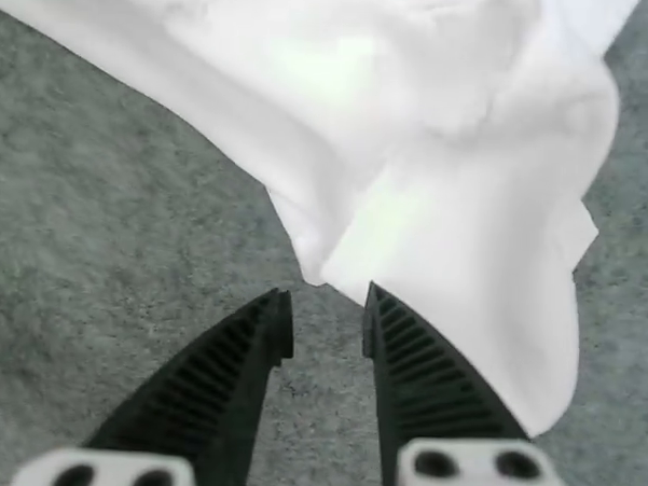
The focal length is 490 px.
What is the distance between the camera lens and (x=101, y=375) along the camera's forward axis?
19.7 cm

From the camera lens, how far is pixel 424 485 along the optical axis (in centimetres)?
7.1

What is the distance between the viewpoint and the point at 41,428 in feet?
0.683

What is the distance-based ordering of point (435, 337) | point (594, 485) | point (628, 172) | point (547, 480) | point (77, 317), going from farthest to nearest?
1. point (594, 485)
2. point (77, 317)
3. point (628, 172)
4. point (435, 337)
5. point (547, 480)

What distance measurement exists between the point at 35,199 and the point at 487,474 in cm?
15.6

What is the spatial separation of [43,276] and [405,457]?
0.500 feet

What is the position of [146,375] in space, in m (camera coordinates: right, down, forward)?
(-0.072, 0.054, 0.199)

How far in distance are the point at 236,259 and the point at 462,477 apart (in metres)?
0.116

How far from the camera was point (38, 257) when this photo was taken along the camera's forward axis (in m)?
0.171

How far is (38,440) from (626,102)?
0.845 ft

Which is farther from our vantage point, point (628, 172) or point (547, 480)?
point (628, 172)

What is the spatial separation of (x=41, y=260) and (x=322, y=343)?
106 mm

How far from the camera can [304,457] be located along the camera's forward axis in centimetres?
22.0

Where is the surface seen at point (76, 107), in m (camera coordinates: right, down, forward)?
(-0.075, -0.041, 0.147)

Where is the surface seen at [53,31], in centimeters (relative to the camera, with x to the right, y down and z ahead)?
(-7.6, -6.0, 13.6)

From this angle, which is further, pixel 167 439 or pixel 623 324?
pixel 623 324

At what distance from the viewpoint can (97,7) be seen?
13.4 cm

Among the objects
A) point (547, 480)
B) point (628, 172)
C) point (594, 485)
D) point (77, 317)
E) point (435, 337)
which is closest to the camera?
point (547, 480)

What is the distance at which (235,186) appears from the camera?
0.159 m

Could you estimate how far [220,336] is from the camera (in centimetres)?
11.2

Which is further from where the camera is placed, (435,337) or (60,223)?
(60,223)

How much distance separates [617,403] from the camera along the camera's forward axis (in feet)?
0.670

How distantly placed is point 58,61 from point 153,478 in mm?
122
